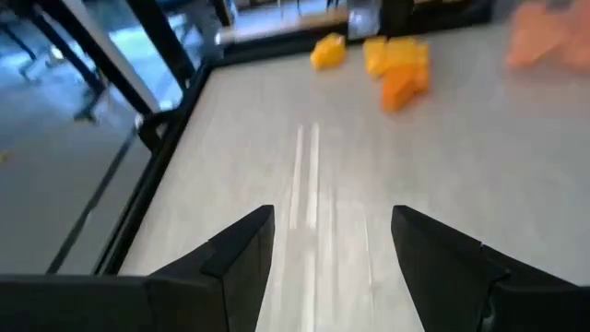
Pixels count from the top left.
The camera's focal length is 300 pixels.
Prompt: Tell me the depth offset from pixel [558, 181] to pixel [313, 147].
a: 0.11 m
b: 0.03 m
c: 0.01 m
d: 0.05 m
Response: a

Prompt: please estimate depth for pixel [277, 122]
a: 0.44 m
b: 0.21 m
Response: a

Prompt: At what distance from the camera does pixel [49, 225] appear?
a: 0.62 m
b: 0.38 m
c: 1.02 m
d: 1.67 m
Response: d

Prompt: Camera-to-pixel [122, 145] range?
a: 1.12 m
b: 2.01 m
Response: b

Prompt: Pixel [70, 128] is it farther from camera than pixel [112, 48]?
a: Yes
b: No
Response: a

